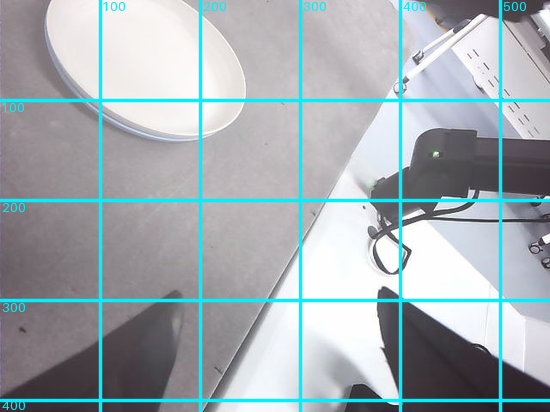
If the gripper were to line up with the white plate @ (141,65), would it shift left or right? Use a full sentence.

Aligning the TCP with the white plate @ (141,65) requires a shift to the left.

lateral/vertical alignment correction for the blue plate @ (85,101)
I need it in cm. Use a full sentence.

Before approaching the blue plate @ (85,101), the arm must first move 17.8 centimetres to the left and 3.6 centimetres up.

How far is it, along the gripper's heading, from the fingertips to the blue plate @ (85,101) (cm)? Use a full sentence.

Ignoring sideways offset, the blue plate @ (85,101) is ahead of the fingertips along the gripper's axis by 26.0 centimetres.

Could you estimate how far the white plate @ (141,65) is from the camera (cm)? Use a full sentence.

The estimated depth of the white plate @ (141,65) from the camera is 42.1 centimetres.

